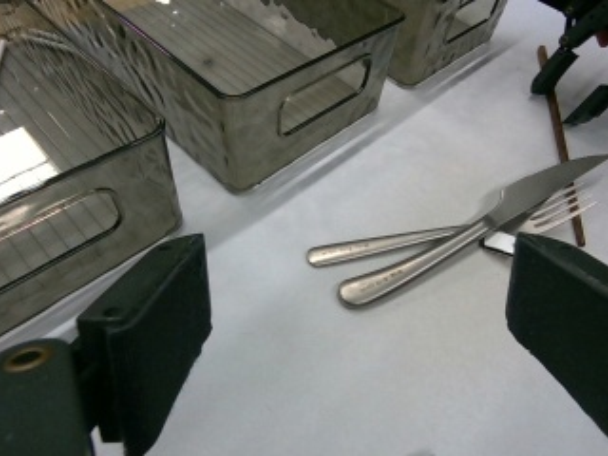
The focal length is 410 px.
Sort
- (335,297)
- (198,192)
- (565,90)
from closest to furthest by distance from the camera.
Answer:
(335,297), (198,192), (565,90)

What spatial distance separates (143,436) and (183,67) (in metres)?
0.20

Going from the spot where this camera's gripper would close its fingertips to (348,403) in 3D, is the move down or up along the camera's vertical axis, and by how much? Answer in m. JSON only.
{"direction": "down", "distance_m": 0.079}

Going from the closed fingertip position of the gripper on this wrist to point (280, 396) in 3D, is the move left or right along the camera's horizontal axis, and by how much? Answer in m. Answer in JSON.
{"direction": "left", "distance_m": 0.027}

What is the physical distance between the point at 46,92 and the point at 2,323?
7.40 inches

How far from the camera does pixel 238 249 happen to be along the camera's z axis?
0.25m

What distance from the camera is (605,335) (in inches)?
2.67

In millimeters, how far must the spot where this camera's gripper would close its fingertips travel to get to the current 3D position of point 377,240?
145

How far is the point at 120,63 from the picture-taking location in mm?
284

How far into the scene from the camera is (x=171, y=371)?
0.08m

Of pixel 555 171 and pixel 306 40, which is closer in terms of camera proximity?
pixel 555 171

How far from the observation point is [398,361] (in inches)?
8.43

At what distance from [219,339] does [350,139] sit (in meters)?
0.17

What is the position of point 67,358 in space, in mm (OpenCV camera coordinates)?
(-35, 19, 63)

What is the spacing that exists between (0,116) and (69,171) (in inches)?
6.79

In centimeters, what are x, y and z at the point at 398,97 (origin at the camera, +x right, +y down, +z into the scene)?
(8.0, -11.0, 34.6)

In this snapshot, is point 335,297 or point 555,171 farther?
point 555,171

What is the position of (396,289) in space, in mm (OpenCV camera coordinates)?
(54, 36, 238)

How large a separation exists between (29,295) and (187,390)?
0.09 meters

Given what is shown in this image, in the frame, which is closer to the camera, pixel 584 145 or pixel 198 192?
pixel 198 192

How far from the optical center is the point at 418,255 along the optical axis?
25.0 cm

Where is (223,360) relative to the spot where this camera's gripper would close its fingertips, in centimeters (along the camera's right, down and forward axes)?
(-5.6, 5.8, 9.6)

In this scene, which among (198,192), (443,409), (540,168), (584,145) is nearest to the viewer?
(443,409)

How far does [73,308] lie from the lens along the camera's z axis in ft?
0.71

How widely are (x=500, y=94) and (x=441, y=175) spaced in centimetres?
13.2

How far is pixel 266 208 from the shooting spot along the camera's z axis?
0.27 metres

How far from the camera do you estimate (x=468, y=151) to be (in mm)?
314
